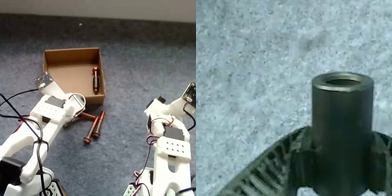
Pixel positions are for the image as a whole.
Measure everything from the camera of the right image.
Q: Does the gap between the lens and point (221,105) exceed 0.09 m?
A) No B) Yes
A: B
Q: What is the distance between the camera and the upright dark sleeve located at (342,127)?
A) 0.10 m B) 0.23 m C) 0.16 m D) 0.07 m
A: A
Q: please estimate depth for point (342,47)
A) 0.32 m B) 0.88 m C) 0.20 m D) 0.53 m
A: C
